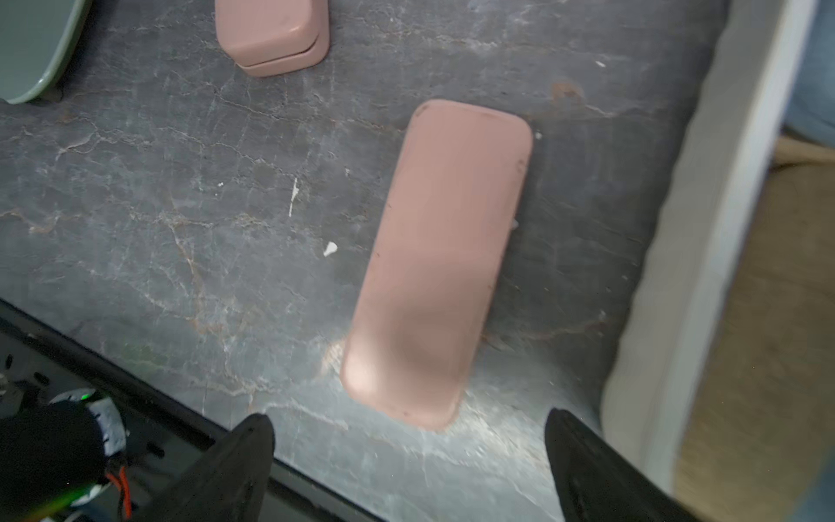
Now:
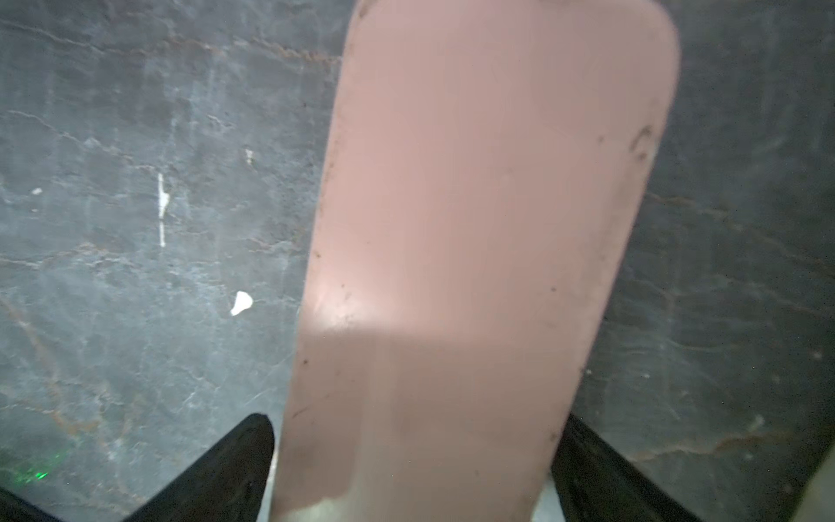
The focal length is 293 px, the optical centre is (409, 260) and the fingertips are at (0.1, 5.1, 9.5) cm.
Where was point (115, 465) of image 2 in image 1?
[227, 355]
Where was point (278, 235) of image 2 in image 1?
[357, 212]
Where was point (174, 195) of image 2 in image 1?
[301, 189]
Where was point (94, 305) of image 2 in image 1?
[239, 249]
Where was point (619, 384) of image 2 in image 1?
[532, 294]
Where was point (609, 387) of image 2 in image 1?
[527, 295]
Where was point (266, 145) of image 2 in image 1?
[356, 167]
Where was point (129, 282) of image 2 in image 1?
[265, 235]
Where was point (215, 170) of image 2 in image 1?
[327, 177]
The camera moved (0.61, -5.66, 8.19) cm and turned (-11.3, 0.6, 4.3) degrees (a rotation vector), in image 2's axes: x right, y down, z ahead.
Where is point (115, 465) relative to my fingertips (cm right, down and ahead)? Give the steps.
Same point in image 1: (227, 355)
Lens distortion: small
Corrected for the turn = (227, 355) rotated by (11.3, -0.6, -4.3) degrees = (237, 307)
Shift in y = 307 - 465 = -158 px
Pixels from centre = 307 - 260 = 47 px
Depth = (focal length × move down - pixels from centre × move ahead) / shift = (293 × (-5.66) - 47 × 8.19) / (-158) = (-1658.38 - 384.93) / (-158) = -2043.31 / (-158) = 12.9 cm
Right of the camera ≈ -13.0 cm
Down from the camera ≈ 8.5 cm
Offset = (right, down, depth) - fingertips = (-13.0, 8.5, 12.9) - (0.1, 5.1, 9.5) = (-13.1, 3.4, 3.4) cm
Between the fingers? no
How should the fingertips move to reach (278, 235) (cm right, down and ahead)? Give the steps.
Same point in image 1: (357, 212)
Lens distortion: small
Corrected for the turn = (357, 212) rotated by (11.3, -0.6, -4.3) degrees = (345, 154)
Shift in y = 154 - 235 = -81 px
Pixels from centre = 154 - 260 = -106 px
Depth = (focal length × move down - pixels from centre × move ahead) / shift = (293 × (-5.66) - (-106) × 8.19) / (-81) = (-1658.38 - (-868.14)) / (-81) = -790.24 / (-81) = 9.8 cm
Right of the camera = (x - centre x) × depth / focal length = (278 - 409) × 9.8 / 293 = -4.4 cm
Down from the camera = (y - centre y) × depth / focal length = (235 - 260) × 9.8 / 293 = -0.8 cm
Offset = (right, down, depth) - fingertips = (-4.4, -0.8, 9.8) - (0.1, 5.1, 9.5) = (-4.5, -5.9, 0.3) cm
Between the fingers? no
